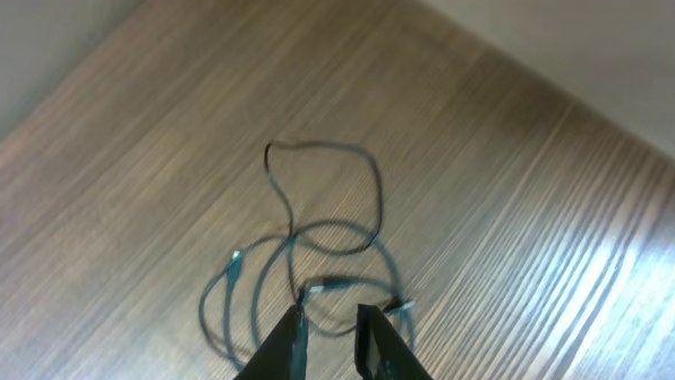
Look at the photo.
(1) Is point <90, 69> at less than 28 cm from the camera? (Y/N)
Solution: N
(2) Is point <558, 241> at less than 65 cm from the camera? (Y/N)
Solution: Y
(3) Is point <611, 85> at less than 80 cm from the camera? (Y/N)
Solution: Y
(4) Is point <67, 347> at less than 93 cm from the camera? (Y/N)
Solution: Y
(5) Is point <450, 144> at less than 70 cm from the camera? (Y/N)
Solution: Y
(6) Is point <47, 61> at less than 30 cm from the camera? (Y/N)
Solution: N
